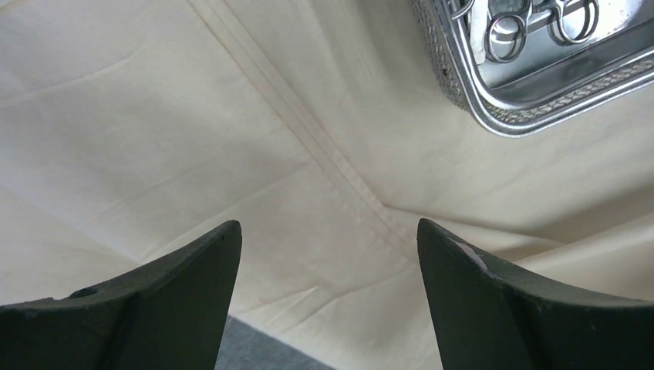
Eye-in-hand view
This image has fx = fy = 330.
* **the cloth at x=154, y=154 vs the tray at x=493, y=123 farther:** The cloth.
* **the spot at x=478, y=83 distance from lens:** 15.7cm.
* **the spot at x=315, y=35 distance from lens:** 21.4cm.
* **the spot at x=75, y=78 camera range:** 22.4cm.
* **more distant: the spot at x=312, y=42 or the spot at x=627, y=245:** The spot at x=627, y=245.
* **the spot at x=116, y=59 z distance from camera:** 22.0cm.
* **the spot at x=15, y=110 camera distance:** 23.2cm.
